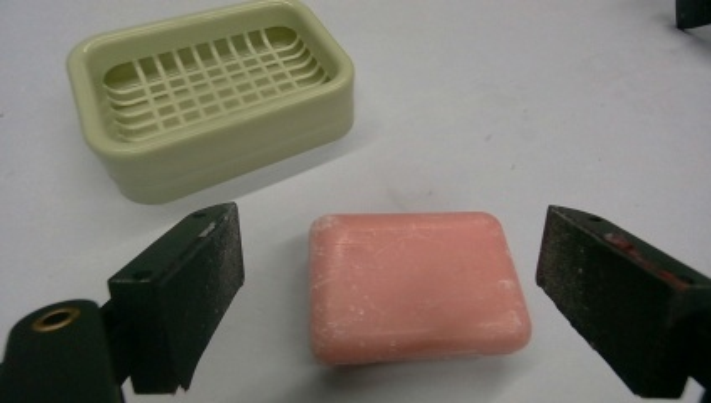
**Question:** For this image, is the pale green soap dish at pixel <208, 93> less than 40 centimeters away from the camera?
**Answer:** yes

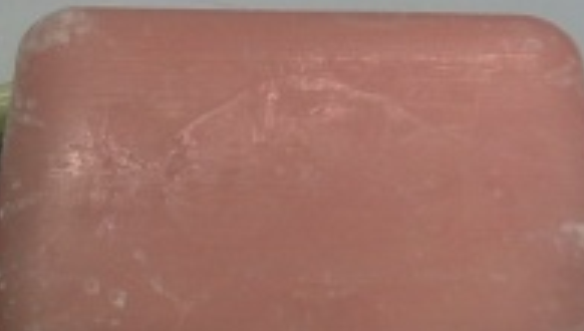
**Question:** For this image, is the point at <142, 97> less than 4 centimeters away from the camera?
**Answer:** no

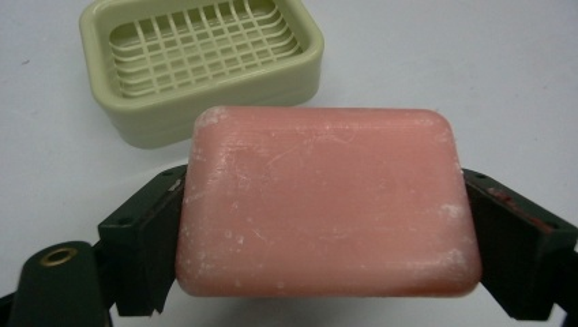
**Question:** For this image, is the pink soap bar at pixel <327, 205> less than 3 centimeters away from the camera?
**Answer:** no

